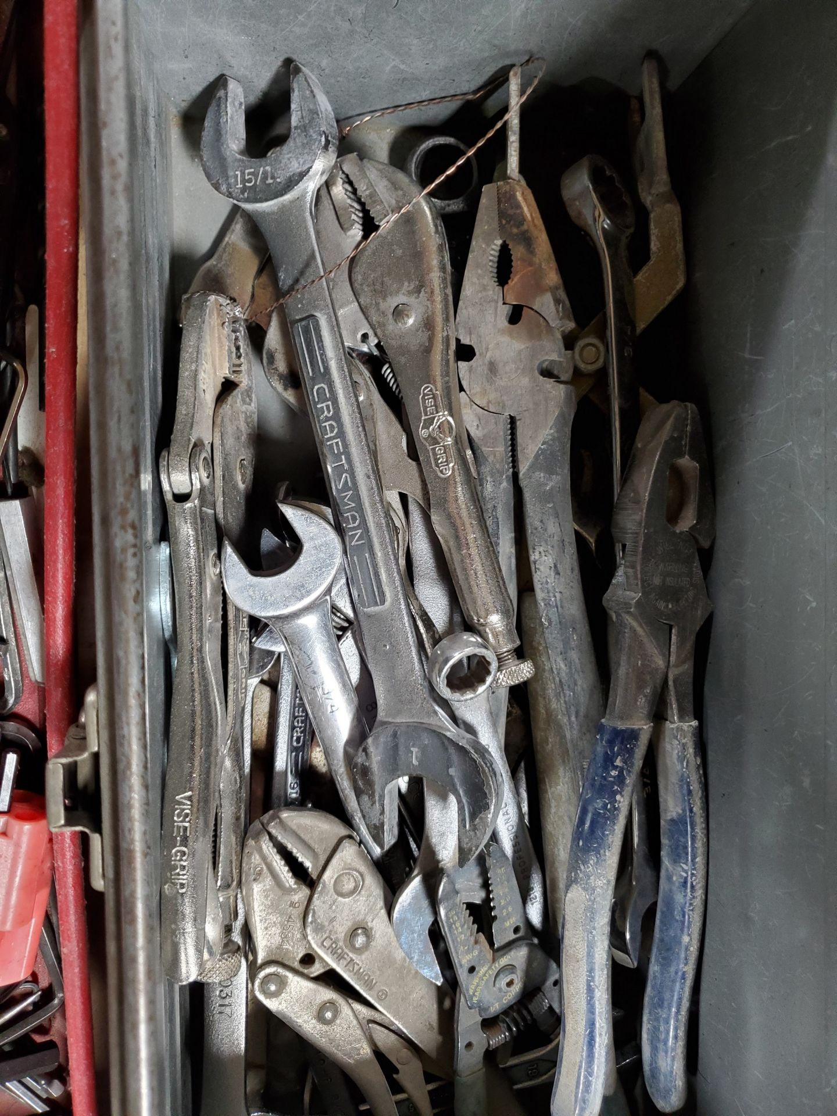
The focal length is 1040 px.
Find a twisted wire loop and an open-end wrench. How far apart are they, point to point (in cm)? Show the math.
Twisted wire loop: at (434, 182), depth ≈ 35.5 cm
Open-end wrench: at (346, 454), depth ≈ 34.8 cm
Gap across the image ≈ 9.8 cm
Depth gap = 35.5 − 34.8 = 0.7 cm
Total distance = √(gap across the image² + depth gap²) = √(9.8² + 0.7²) = 9.8 cm
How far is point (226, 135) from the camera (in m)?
0.351
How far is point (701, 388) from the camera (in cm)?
37.3
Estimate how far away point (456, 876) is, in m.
0.372
